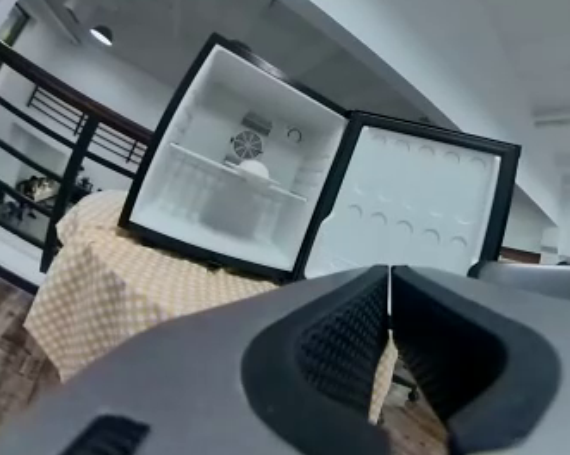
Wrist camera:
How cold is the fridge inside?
I can't tell the fridge's temperature from a photo.
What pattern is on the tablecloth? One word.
Checked
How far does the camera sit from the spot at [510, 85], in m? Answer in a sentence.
The depth of the spot at [510, 85] is 2.134 m.
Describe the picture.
A gripper with black fingers is in front of a small open fridge on a cloth-covered table, with a white rounded object on the fridge's shelf.
